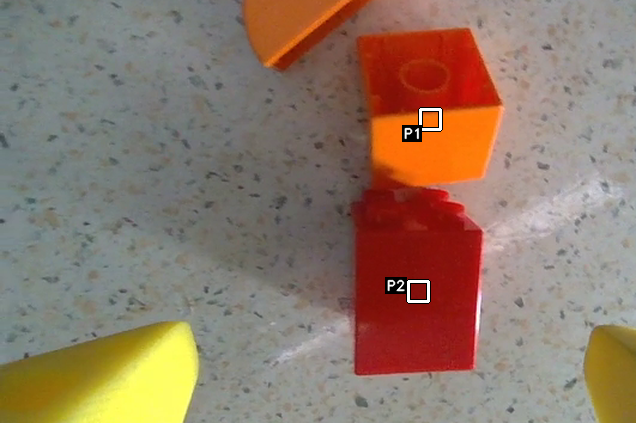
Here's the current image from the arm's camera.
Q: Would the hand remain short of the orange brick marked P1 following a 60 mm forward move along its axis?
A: no
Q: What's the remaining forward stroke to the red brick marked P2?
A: 24 mm
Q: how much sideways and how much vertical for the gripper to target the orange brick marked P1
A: 9 mm to the right, 35 mm up
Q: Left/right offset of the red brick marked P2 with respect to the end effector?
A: 7 mm to the right
